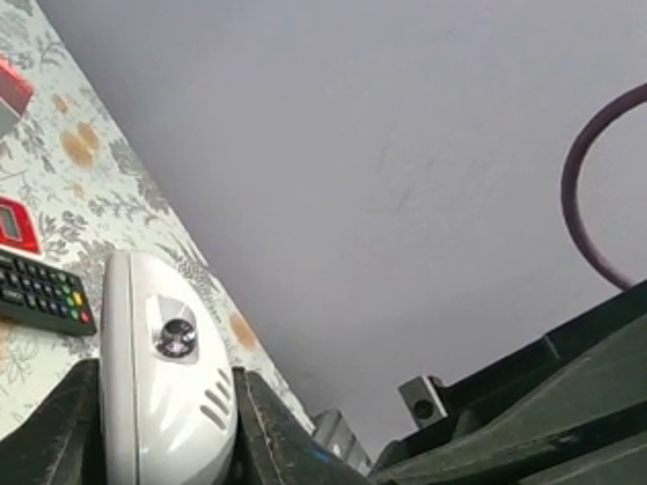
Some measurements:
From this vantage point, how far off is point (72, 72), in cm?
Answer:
Roughly 77.2 centimeters from the viewpoint.
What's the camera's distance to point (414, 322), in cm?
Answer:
About 82.9 centimeters from the camera.
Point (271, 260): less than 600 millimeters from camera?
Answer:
no
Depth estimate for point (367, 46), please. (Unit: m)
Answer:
I'd estimate 0.790 meters.
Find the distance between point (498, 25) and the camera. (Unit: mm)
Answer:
Approximately 767 millimeters.
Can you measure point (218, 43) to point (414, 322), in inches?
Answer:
My estimate is 13.5 inches.
